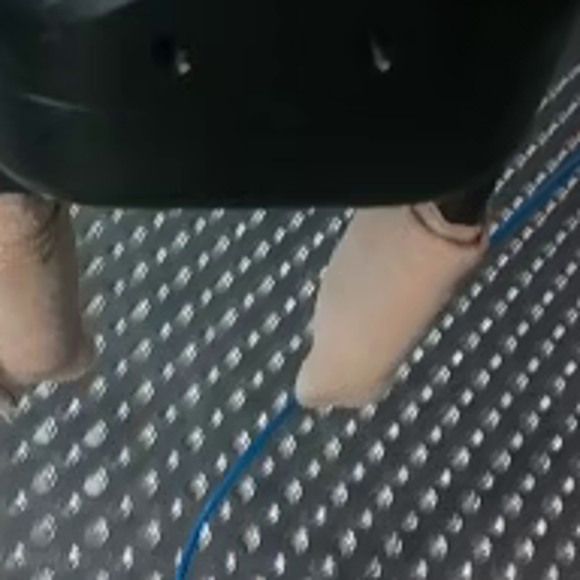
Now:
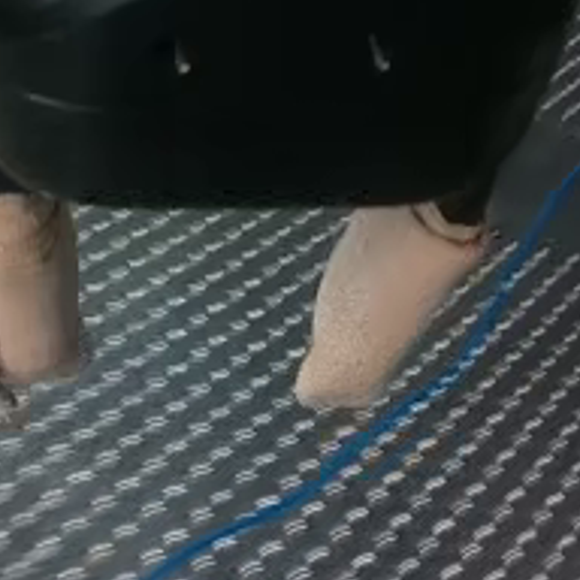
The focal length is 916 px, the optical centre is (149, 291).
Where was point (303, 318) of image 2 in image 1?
hidden
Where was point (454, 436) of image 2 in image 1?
[566, 238]
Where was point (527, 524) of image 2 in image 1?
out of view
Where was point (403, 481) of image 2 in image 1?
[526, 276]
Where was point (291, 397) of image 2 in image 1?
hidden
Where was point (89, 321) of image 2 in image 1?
hidden
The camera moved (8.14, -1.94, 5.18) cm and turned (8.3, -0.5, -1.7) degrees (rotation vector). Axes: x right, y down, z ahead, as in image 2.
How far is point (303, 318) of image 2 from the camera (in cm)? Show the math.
Match in image 1: hidden, so can't triangulate
Depth by eye ≈ 45.7 cm
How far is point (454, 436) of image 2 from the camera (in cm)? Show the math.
Match in image 1: (566, 238)
Lens distortion: small
Corrected for the turn = (566, 238) rotated by (-8.3, 0.5, 1.7) degrees = (576, 384)
Shift in x = 576 - 454 = 122 px
Pixels from centre = 576 - 149 = 427 px
Depth = (focal length · move right - pixels from centre · move ahead) / shift = (916 · 8.14 - 427 · 5.18) / 122 = (7456.24 - 2211.86) / 122 = 5244.38 / 122 = 43.0 cm
